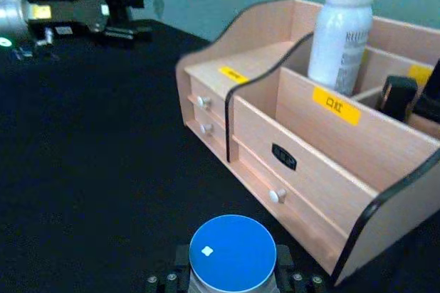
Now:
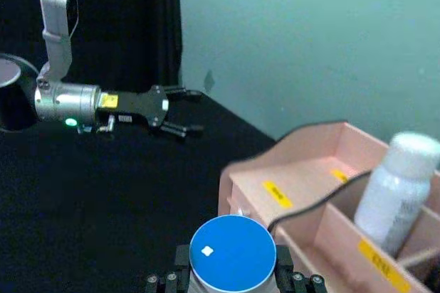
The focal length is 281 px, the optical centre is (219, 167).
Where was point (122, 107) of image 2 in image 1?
[57, 16]
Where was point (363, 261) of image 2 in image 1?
[319, 109]
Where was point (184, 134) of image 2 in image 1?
[131, 37]
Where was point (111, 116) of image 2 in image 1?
[47, 29]
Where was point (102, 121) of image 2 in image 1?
[38, 37]
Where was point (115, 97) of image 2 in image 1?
[47, 7]
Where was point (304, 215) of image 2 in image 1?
[260, 82]
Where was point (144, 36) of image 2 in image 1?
out of view
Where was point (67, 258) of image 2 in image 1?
[37, 178]
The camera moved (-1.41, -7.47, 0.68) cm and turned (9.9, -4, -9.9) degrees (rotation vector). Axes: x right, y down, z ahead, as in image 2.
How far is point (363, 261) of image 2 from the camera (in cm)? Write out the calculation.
Match in image 1: (319, 109)
Lens distortion: small
Without the rotation = (319, 109) rotated by (-9.9, 4, 9.9) degrees = (344, 177)
Parallax in y = 177 - 261 = -84 px
Pixels from centre = 177 - 167 = 10 px
Depth = (focal length · move down - pixels from centre · move ahead) / parallax = (281 · (-7.47) - 10 · 0.68) / (-84) = (-2099.07 - 6.8) / (-84) = -2105.87 / (-84) = 25.1 cm
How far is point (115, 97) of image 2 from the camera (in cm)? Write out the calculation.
Match in image 1: (47, 7)
Lens distortion: small
Without the rotation = (47, 7) rotated by (-9.9, 4, 9.9) degrees = (108, 48)
Parallax in y = 48 - 97 = -49 px
Pixels from centre = 48 - 167 = -119 px
Depth = (focal length · move down - pixels from centre · move ahead) / parallax = (281 · (-7.47) - (-119) · 0.68) / (-49) = (-2099.07 - (-80.92)) / (-49) = -2018.15 / (-49) = 41.2 cm
